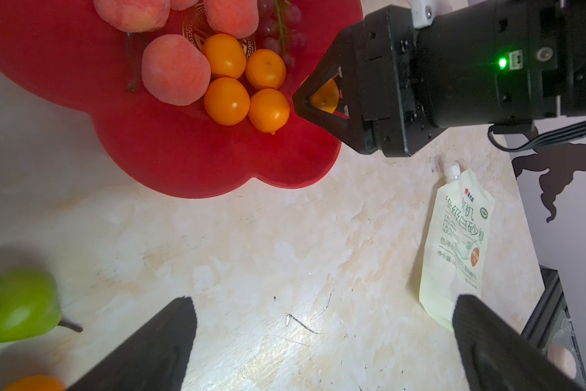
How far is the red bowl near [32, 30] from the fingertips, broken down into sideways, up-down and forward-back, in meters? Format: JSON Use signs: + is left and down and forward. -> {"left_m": 0.141, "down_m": -0.080, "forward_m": 0.087}
